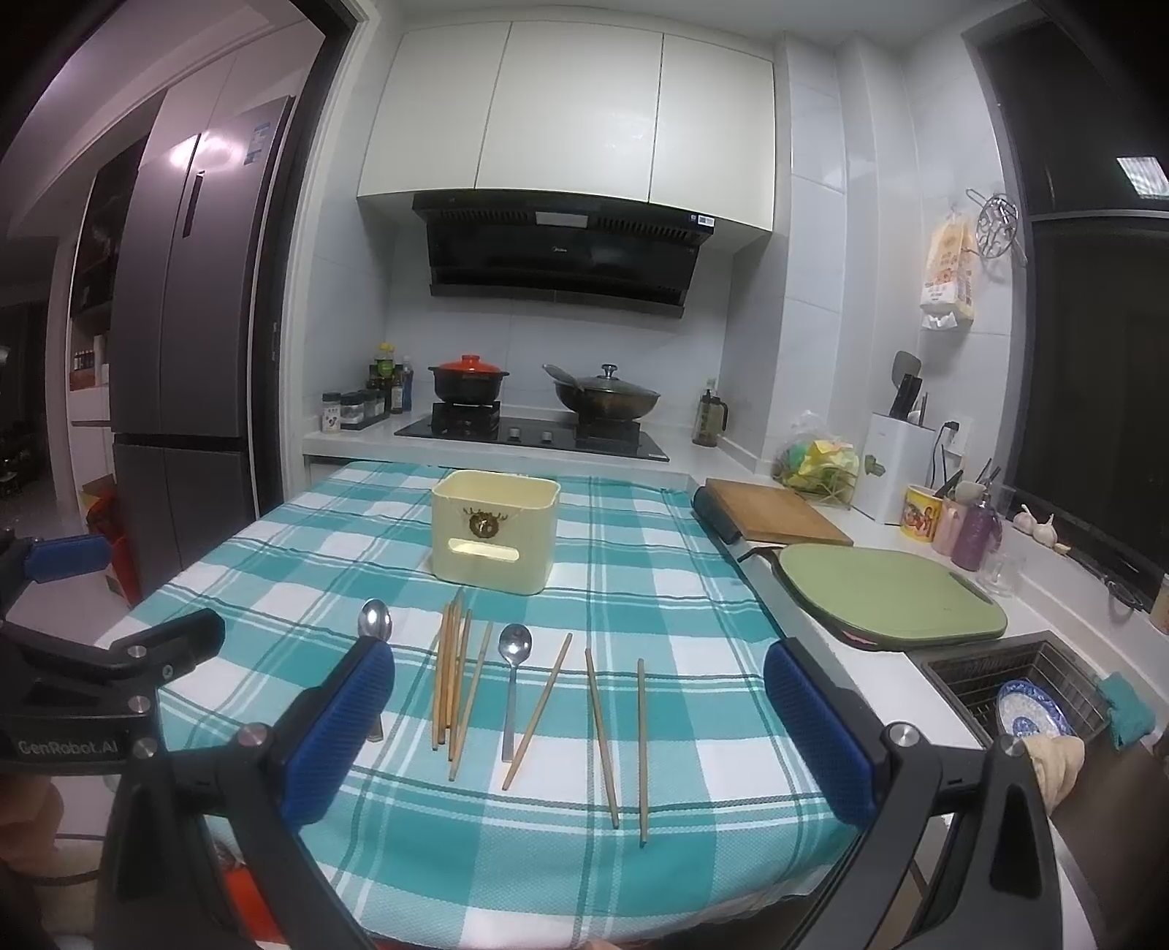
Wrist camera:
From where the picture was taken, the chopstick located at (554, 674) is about 0.435 meters away.
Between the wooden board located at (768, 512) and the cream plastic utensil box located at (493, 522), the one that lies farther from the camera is the wooden board.
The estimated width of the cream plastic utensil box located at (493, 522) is 0.163 meters.
